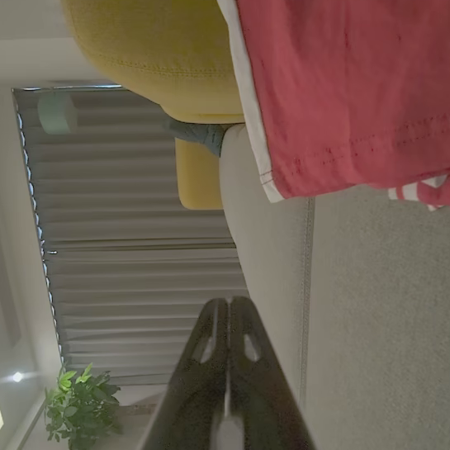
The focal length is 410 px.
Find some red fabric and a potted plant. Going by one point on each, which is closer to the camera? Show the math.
Red fabric: pixel (406, 40), depth ≈ 13.1 cm
Potted plant: pixel (79, 400), depth ≈ 357.1 cm
Comparison: 13.1 < 357.1
Answer: red fabric
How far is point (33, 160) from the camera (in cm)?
371.7
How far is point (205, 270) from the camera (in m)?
4.132
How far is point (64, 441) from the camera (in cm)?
368.0
